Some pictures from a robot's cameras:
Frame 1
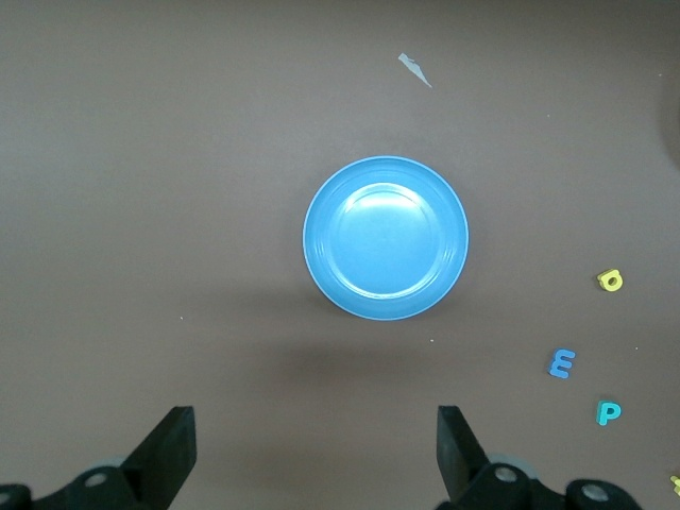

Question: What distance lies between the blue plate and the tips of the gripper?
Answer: The blue plate is 0.364 metres away.

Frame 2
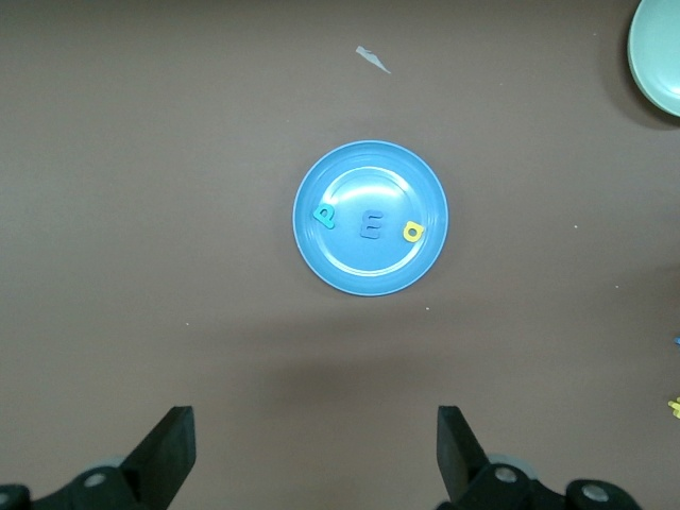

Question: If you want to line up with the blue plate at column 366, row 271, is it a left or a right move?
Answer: Going by the photo, right.

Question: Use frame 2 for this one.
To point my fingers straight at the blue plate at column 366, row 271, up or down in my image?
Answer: It's up.

